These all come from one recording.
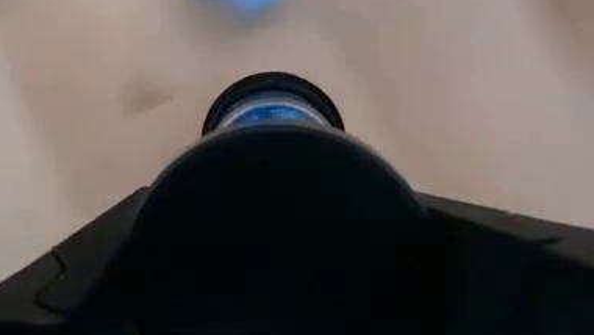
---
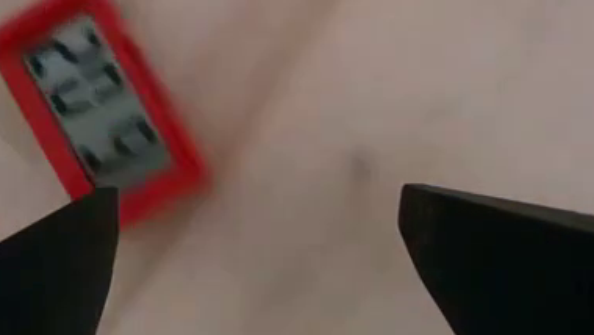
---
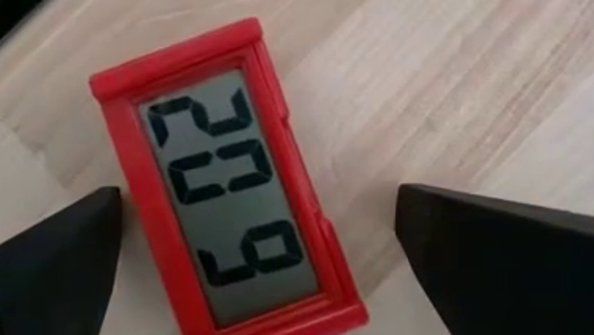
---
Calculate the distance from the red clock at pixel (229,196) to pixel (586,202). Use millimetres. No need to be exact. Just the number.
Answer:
78
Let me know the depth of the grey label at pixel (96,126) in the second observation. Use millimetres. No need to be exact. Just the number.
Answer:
125
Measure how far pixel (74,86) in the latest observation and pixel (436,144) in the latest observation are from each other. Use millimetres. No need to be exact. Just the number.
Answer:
78
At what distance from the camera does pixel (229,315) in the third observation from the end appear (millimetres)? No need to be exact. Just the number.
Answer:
78
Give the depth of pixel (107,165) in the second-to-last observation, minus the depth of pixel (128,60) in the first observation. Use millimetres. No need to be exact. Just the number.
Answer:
-103
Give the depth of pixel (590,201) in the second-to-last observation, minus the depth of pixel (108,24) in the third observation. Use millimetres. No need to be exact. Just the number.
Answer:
49
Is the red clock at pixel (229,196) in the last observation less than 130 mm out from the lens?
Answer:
yes
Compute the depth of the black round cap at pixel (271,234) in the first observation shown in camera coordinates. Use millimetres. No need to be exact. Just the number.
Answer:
77
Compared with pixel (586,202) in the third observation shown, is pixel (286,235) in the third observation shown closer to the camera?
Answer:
yes
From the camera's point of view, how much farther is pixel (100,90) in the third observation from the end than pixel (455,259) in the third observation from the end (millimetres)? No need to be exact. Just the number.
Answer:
151
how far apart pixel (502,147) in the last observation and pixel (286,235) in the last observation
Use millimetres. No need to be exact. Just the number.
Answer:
52
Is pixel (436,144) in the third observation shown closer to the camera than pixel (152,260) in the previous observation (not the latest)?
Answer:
yes
